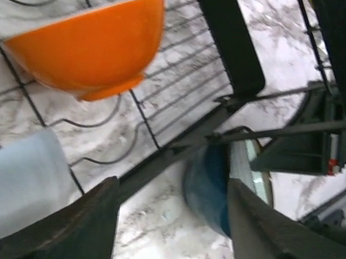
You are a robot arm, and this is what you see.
Query: Estimate the camera's range to the orange bowl at x=89, y=47.
Result: 20.9 cm
Query: Less than 70 cm between the lens and pixel x=291, y=144?
Result: yes
Query: Please identify which of pixel x=59, y=204 and pixel x=200, y=242 is nearest the camera.
Result: pixel x=59, y=204
Query: Pixel x=81, y=36 — depth?
Result: 20.3 cm
Query: Guess how far pixel x=142, y=131 is from the lens.
Result: 35.6 cm
